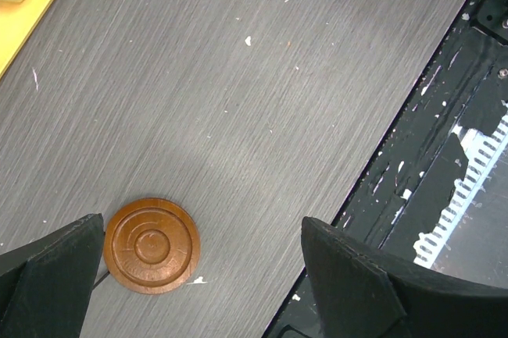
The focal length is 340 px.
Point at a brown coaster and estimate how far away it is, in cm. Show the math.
Pixel: (152, 239)
Opposite edges: (151, 198), (151, 293)
Span in the image = 293 − 198 = 95 px
True span ≈ 10.9 cm
Distance = focal length × true span / span in the image = 340 × 10.9 / 95 = 39.0 cm
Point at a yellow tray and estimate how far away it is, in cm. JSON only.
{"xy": [5, 20], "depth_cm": 36.5}
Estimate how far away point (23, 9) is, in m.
0.365
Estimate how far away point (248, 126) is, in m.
0.386
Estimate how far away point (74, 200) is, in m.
0.383
